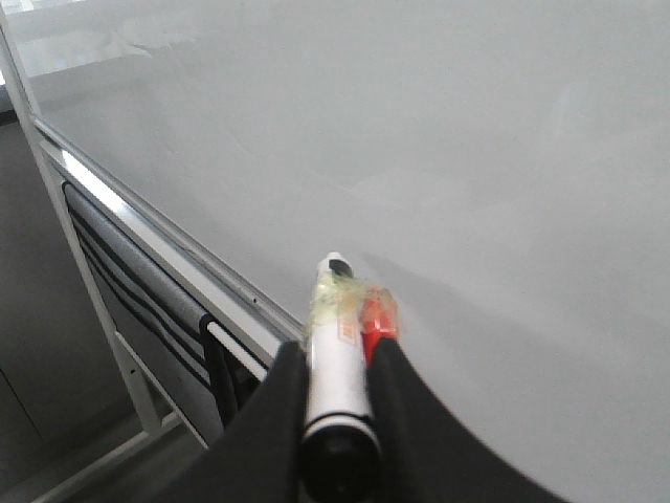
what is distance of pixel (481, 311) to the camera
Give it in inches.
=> 8.5 inches
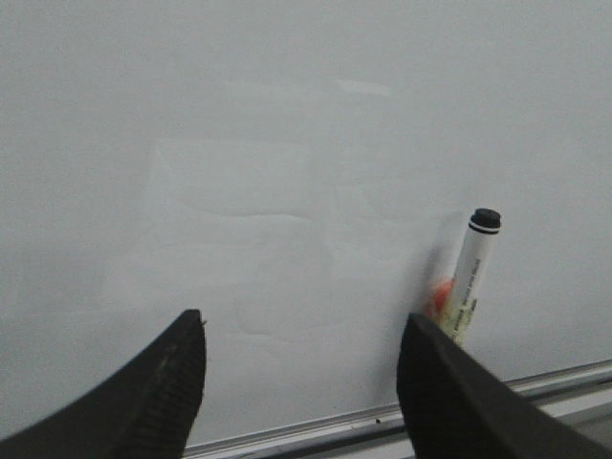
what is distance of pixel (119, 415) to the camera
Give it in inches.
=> 2.7 inches
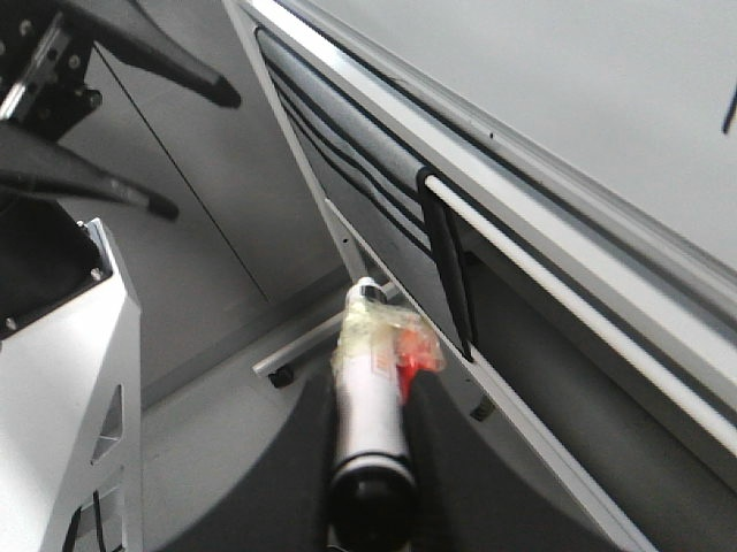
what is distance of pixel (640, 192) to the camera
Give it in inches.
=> 9.1 inches
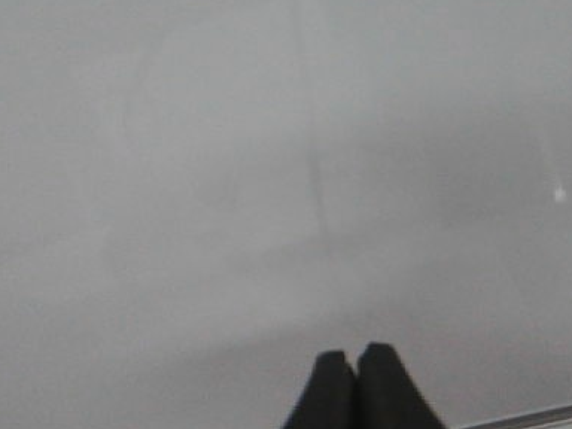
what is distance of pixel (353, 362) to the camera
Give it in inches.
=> 10.6 inches
